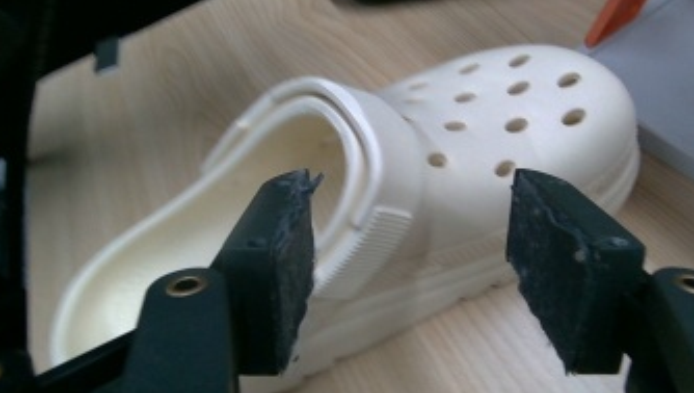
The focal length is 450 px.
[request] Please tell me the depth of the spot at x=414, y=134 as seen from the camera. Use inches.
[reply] 6.0 inches
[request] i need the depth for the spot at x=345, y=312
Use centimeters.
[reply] 17.8 centimeters
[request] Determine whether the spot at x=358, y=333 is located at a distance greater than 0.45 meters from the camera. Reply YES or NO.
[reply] NO
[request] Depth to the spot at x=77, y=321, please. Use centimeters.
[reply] 21.3 centimeters
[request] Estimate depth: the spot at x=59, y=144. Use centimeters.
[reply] 34.5 centimeters
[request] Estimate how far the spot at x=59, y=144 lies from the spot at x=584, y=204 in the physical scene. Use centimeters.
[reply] 36.9 centimeters
